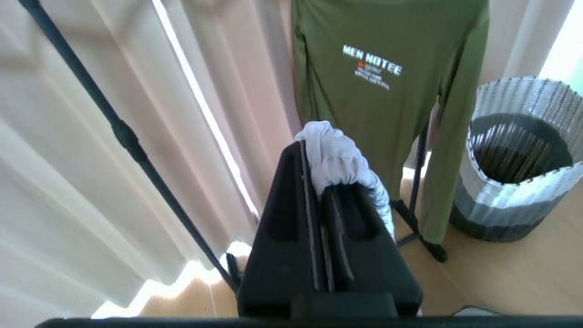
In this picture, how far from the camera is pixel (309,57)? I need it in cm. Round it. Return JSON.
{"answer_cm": 76}
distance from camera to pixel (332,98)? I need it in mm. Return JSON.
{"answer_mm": 786}
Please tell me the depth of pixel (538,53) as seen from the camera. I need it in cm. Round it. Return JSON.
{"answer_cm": 118}
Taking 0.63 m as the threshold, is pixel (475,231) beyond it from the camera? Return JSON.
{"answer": true}
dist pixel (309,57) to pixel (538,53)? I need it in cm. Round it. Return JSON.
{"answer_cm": 105}
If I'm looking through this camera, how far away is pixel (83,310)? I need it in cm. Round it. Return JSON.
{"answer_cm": 114}
